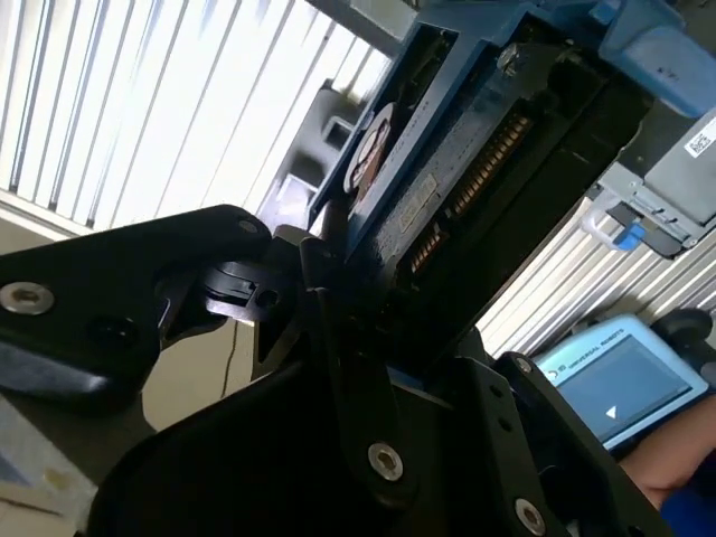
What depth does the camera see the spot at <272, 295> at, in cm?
11.2
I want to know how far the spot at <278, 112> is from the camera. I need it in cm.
43.2
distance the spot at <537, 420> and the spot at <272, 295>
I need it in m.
0.072
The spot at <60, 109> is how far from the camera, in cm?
43.2
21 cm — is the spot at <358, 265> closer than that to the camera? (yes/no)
Yes.
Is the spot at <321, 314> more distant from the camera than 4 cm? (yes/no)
Yes.
